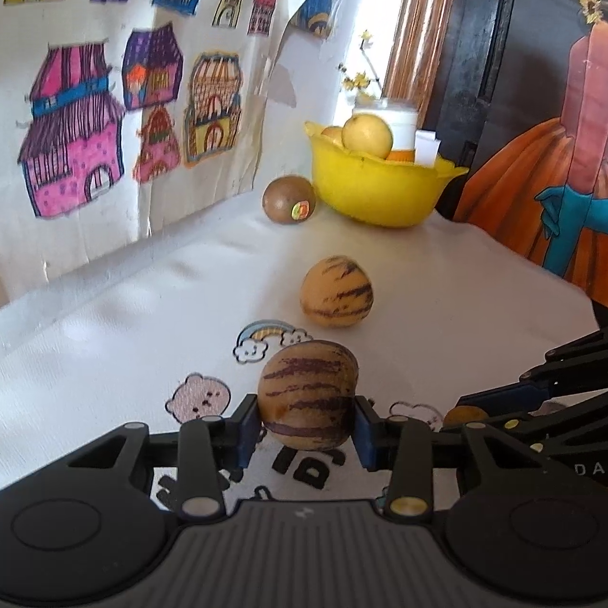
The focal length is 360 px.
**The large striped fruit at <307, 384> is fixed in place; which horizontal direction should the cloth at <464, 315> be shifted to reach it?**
left

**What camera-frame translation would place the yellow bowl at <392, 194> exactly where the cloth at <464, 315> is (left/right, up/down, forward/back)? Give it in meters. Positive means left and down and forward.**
[-0.052, 0.139, -0.065]

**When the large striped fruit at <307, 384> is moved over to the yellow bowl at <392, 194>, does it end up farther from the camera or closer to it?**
farther

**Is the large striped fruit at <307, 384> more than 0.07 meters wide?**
no

